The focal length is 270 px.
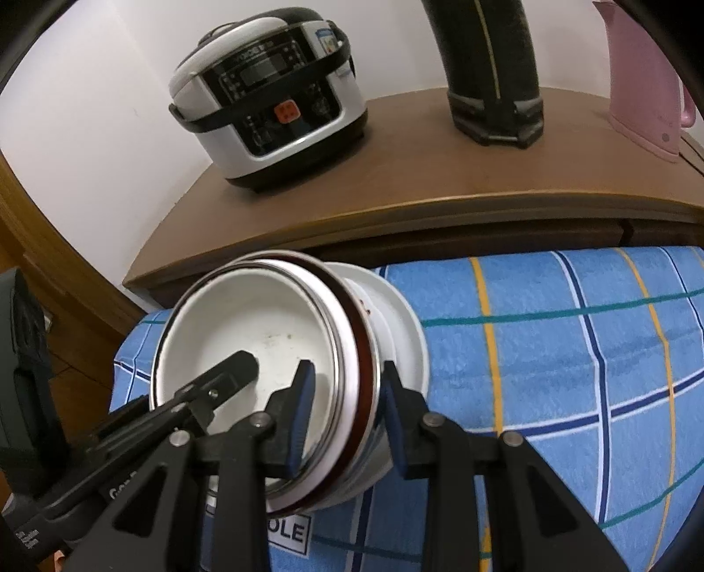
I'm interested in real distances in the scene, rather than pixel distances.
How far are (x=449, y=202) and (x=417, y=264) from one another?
59mm

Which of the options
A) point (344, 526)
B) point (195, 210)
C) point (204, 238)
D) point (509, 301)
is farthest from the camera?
point (195, 210)

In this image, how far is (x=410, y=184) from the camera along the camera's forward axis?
21.1 centimetres

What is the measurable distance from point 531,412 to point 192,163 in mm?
745

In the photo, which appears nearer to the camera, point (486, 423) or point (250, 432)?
point (250, 432)

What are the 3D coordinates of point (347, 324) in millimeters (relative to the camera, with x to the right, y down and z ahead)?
(1, 9, 100)

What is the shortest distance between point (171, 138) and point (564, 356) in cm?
75.5

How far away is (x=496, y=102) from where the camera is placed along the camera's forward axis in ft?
0.547

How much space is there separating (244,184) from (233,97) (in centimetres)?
11.7

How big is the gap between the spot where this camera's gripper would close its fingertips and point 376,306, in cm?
8.1

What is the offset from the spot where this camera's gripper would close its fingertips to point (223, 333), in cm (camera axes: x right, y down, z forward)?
(-7.4, -1.7, 2.2)

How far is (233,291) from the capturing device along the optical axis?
5.50 inches

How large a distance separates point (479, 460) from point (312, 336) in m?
0.105

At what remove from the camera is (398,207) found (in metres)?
0.200

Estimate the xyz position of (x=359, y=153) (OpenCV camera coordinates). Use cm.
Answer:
(1.8, -17.1, 27.9)

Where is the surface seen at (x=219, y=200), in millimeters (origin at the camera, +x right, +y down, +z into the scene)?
(-188, -152, 358)

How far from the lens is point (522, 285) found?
6.65 inches

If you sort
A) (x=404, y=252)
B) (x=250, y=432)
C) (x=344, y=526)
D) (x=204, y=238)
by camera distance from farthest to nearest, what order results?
(x=204, y=238) > (x=404, y=252) > (x=344, y=526) > (x=250, y=432)

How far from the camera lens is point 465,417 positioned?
13.9cm

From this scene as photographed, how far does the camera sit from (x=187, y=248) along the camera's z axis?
11.98 inches

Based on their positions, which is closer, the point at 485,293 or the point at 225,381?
the point at 225,381

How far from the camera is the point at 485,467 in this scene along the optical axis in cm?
6.3

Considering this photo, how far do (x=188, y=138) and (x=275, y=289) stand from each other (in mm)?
637

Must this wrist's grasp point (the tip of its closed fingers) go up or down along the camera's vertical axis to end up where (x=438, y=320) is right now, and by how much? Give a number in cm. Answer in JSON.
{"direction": "up", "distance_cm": 2.3}

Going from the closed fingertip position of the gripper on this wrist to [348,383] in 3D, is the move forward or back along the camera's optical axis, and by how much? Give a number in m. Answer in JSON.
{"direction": "back", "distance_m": 0.040}

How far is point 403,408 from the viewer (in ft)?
0.280

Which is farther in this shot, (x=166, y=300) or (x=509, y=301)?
(x=166, y=300)
